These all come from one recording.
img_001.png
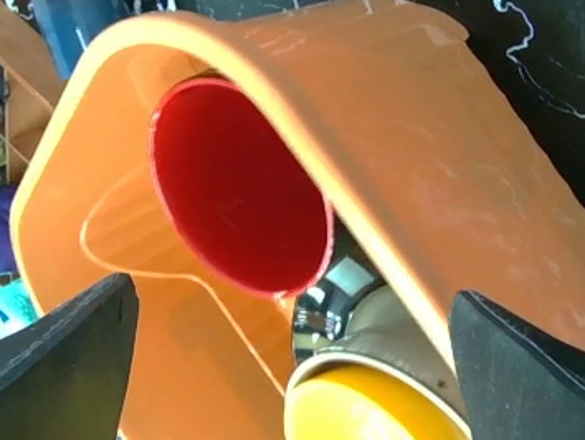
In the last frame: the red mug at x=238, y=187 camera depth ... 33 cm
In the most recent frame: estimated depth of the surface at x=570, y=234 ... 28 cm
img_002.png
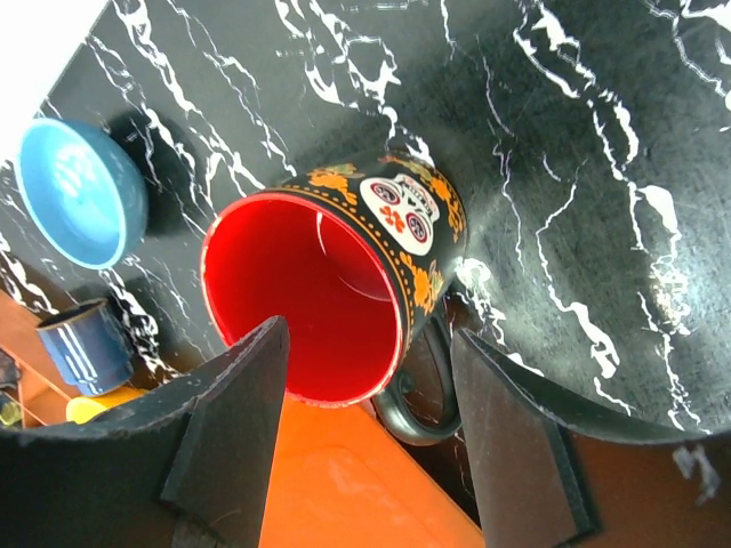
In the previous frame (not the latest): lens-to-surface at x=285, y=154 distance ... 34 cm
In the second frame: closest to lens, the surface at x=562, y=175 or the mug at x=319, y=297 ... the surface at x=562, y=175
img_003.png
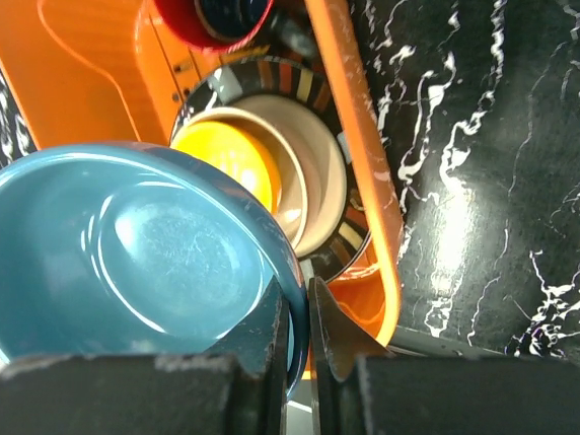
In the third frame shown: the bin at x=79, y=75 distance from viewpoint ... 39 cm
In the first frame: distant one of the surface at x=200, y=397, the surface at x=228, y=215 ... the surface at x=200, y=397
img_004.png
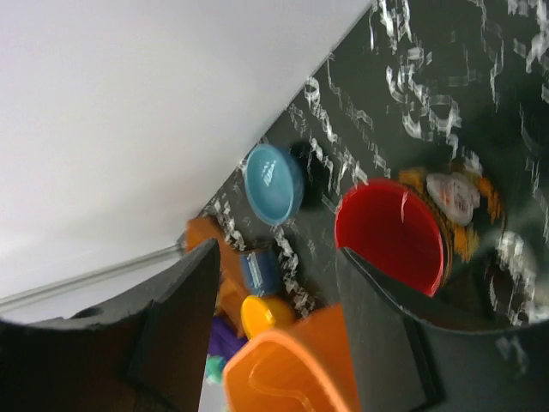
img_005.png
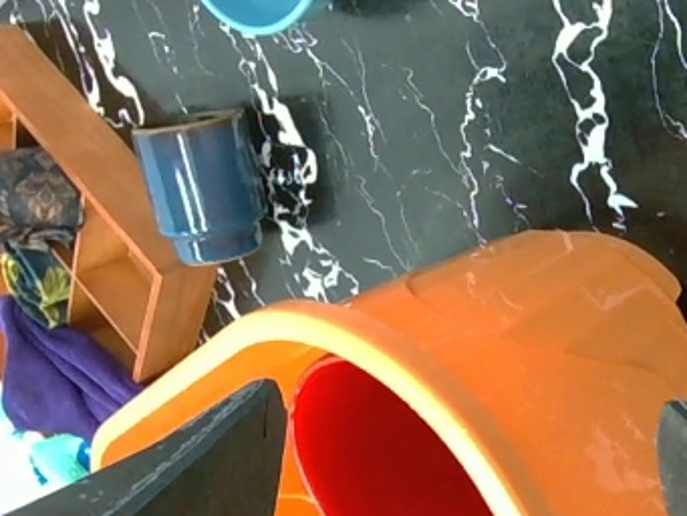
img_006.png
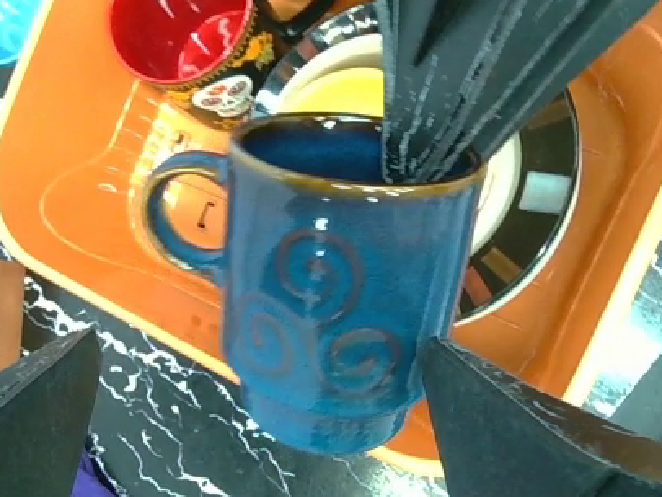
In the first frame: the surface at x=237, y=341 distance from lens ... 46 cm
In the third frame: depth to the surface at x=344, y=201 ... 36 cm
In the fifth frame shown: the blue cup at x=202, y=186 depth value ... 46 cm
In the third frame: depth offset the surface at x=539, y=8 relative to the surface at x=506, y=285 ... -7 cm
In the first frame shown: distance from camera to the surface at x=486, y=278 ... 22 cm
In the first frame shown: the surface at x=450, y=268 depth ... 21 cm
